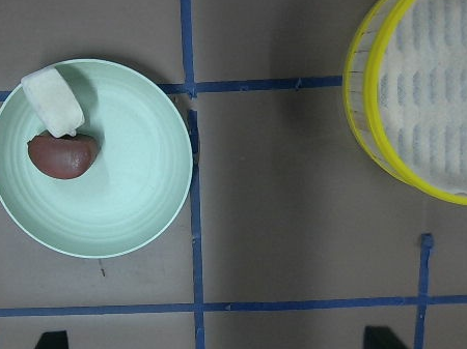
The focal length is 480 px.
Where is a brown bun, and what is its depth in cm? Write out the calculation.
Position in the image: (63, 155)
Opposite edges: (29, 155), (95, 158)
Size in the image = sqrt((95 - 29)^2 + (158 - 155)^2) = 66 px
True size: about 6.2 cm
Depth = focal length * true size / size in the image = 480 * 6.2 / 66 = 45.1 cm
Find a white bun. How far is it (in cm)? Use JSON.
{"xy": [52, 103], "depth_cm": 43.8}
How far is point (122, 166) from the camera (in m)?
0.491
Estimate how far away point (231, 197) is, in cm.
50.0
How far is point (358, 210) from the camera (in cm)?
49.9
